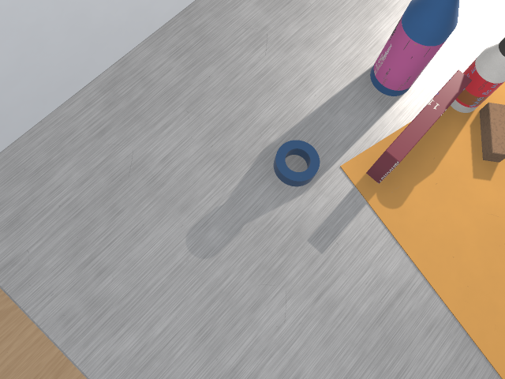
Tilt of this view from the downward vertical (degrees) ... 21°
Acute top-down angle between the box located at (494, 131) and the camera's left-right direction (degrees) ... 84°
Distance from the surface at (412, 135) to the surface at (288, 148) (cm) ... 14.8 cm
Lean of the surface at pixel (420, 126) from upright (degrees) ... 90°
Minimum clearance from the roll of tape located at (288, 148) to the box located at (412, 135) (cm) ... 6.4 cm
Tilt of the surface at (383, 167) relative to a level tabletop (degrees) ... 90°
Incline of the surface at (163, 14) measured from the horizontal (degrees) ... 90°
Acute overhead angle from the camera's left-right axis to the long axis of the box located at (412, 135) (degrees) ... 48°
